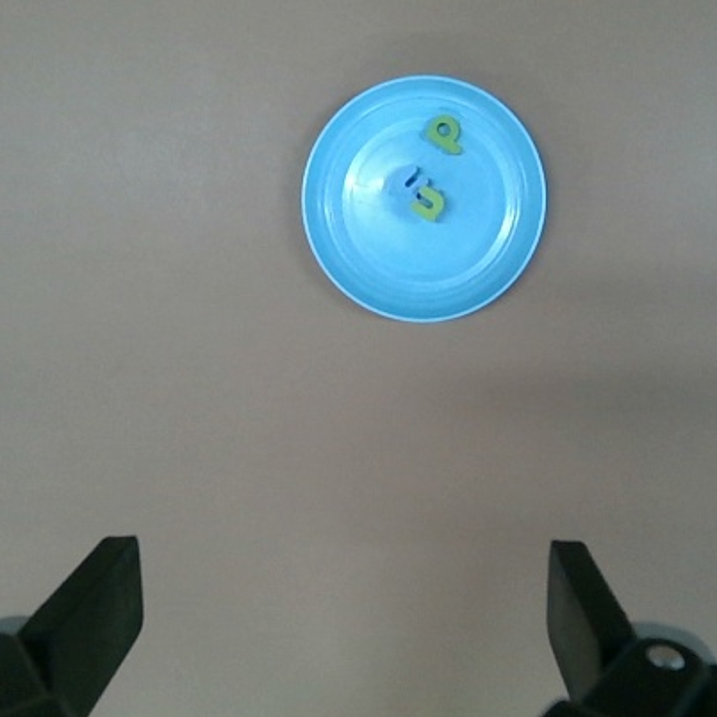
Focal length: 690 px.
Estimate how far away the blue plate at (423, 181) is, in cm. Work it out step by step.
Physical size ~ 20.0 cm
Opposite edges: (385, 314), (463, 82)
Size in the image = sqrt((463 - 385)**2 + (314 - 82)**2) = 245 px
Distance = focal length * physical size / size in the image = 690 * 20.0 / 245 = 56.3 cm
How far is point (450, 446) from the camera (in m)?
0.627
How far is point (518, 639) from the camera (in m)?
0.655
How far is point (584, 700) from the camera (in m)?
0.091
